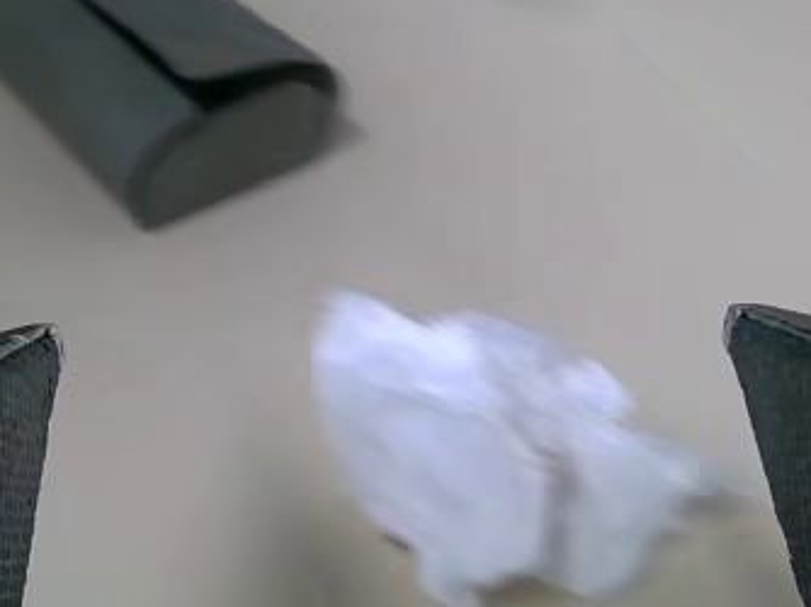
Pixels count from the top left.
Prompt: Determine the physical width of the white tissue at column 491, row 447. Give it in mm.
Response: 75 mm.

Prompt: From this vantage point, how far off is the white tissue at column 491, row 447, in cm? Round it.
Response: 16 cm.

